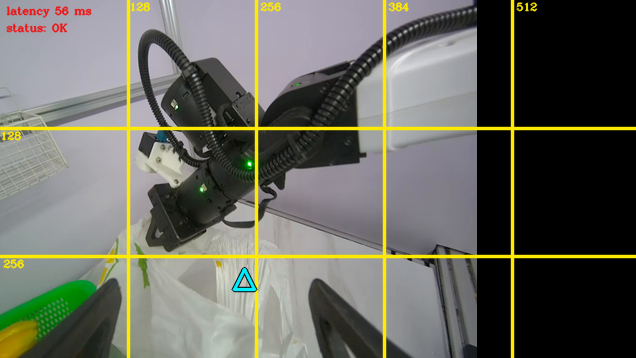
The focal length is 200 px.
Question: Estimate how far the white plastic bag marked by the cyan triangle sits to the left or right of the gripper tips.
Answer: That's 3.1 centimetres right.

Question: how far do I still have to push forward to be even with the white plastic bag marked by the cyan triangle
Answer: 7.8 centimetres or so.

